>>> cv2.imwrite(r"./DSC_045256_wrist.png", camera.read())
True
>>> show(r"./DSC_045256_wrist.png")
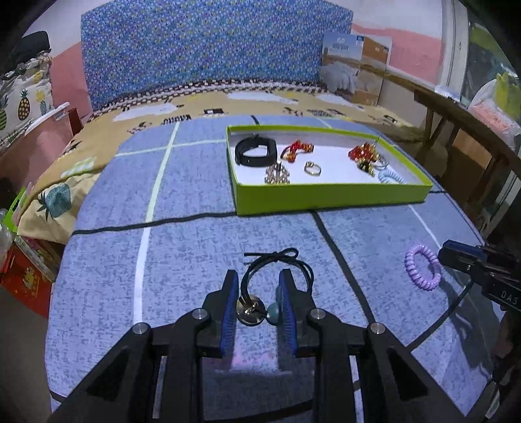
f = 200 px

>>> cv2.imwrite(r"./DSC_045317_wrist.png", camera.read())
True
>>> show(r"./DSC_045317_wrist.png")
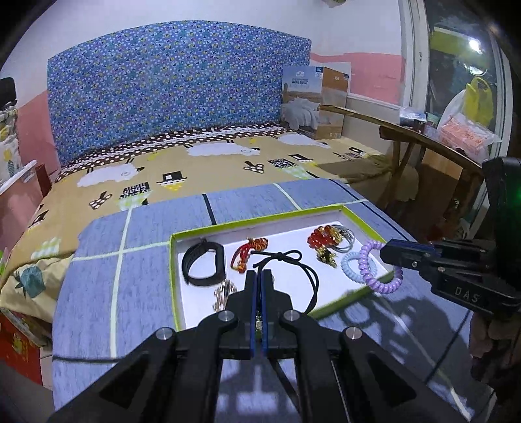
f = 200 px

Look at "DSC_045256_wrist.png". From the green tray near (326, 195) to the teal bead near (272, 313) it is 11.6 cm.
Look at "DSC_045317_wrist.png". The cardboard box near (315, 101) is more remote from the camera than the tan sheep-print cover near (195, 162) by 32.5 cm.
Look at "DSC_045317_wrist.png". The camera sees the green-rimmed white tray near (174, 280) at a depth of 19.7 cm.
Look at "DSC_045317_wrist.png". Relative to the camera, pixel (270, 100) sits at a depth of 131.4 cm.
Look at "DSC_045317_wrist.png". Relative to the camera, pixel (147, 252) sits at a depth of 25.7 cm.
